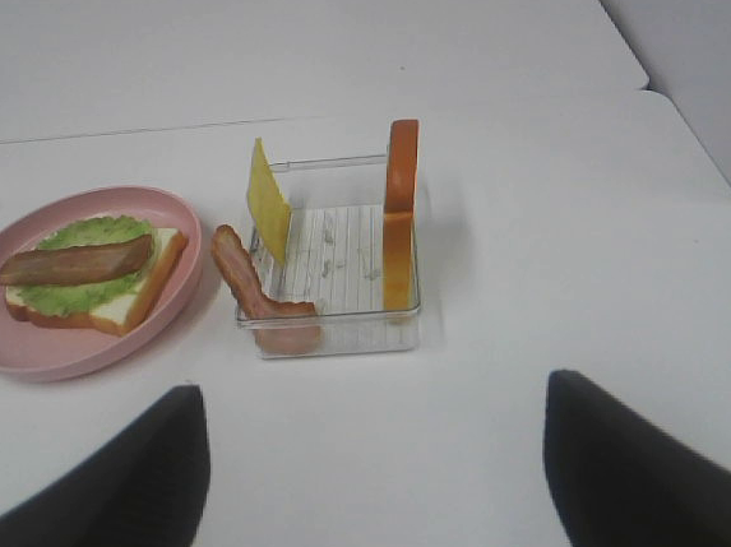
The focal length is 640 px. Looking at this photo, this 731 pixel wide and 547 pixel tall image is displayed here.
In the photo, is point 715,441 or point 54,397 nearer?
point 715,441

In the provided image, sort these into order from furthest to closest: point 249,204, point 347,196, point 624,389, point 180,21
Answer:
point 180,21
point 347,196
point 249,204
point 624,389

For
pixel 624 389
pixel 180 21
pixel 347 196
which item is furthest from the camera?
pixel 180 21

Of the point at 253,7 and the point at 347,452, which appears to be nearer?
the point at 347,452

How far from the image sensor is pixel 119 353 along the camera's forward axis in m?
0.473

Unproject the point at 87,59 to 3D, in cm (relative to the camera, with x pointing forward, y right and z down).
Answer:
(84.7, -36.8, -28.4)

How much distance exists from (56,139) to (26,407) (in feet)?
1.193

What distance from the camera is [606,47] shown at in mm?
753

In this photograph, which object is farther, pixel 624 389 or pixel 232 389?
pixel 232 389

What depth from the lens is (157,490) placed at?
9.5cm

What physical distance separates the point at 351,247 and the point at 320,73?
1.027 ft

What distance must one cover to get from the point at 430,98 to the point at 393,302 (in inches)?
13.34

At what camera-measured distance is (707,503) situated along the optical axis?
0.075 meters

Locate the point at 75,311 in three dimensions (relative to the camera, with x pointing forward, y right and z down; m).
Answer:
(0.497, -0.223, 0.029)

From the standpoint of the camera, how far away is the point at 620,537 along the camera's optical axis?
0.092m

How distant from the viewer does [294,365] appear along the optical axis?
1.548 feet

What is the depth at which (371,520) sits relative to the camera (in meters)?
0.386

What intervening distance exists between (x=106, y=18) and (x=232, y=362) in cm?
69.4

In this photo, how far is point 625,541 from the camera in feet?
0.298

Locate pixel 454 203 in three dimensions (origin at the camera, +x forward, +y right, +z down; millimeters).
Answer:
(581, 82, -64)

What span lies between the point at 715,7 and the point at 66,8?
885mm

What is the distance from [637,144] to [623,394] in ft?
0.966

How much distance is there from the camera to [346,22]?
861mm
